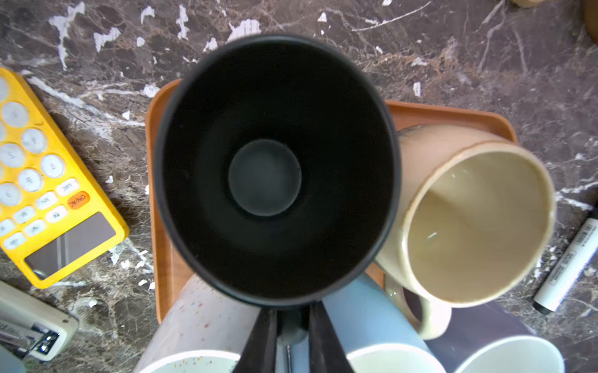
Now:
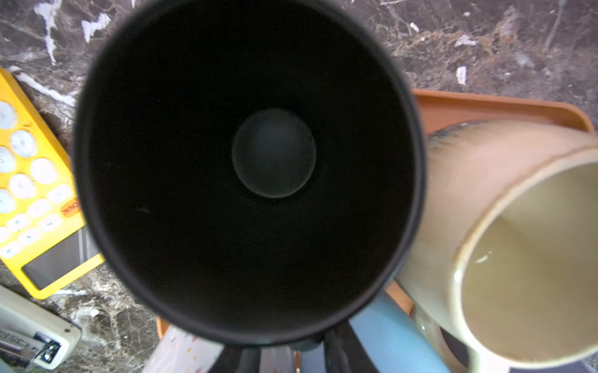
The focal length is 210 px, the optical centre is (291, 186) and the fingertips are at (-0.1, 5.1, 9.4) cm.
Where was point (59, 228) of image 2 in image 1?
[65, 220]
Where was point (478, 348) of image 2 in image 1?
[425, 294]
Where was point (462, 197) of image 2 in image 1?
[407, 179]
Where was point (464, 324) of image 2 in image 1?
[413, 275]
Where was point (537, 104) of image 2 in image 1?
[472, 113]
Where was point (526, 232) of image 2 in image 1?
[461, 210]
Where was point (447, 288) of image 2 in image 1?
[398, 246]
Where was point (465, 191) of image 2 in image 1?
[409, 174]
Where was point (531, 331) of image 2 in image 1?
[466, 283]
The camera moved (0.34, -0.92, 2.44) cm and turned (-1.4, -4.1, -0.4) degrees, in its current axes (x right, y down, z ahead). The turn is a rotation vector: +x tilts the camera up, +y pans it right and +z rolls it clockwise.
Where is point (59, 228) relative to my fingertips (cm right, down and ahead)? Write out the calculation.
Same point in image 1: (65, 220)
Lens distortion: small
Without the rotation = (65, 220) rotated by (1.4, 4.1, 0.4) degrees = (96, 211)
Parallax in x = 96 - 59 = 37 px
Pixels from centre = 96 - 291 = -195 px
Depth = (focal length * move right - pixels from centre * move ahead) / parallax = (210 * 0.34 - (-195) * 2.44) / 37 = (71.4 - (-475.8)) / 37 = 547.2 / 37 = 14.8 cm
Right of the camera ~ -16.5 cm
Down from the camera ~ 2.8 cm
Offset = (right, down, depth) - fingertips = (-16.5, 2.8, 14.8) - (-0.1, 5.1, 9.4) = (-16.4, -2.3, 5.4) cm
Between the fingers? no
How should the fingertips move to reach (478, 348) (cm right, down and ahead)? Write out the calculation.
Same point in image 1: (425, 294)
Lens distortion: small
Without the rotation = (425, 294) rotated by (1.4, 4.1, 0.4) degrees = (445, 294)
Parallax in y = 294 - 348 = -54 px
Pixels from centre = 294 - 186 = 108 px
Depth = (focal length * move down - pixels from centre * move ahead) / parallax = (210 * (-0.92) - 108 * 2.44) / (-54) = (-193.2 - 263.52) / (-54) = -456.72 / (-54) = 8.5 cm
Right of the camera ~ 7.6 cm
Down from the camera ~ 6.1 cm
Offset = (right, down, depth) - fingertips = (7.6, 6.1, 8.5) - (-0.1, 5.1, 9.4) = (7.7, 1.0, -0.9) cm
Between the fingers? no
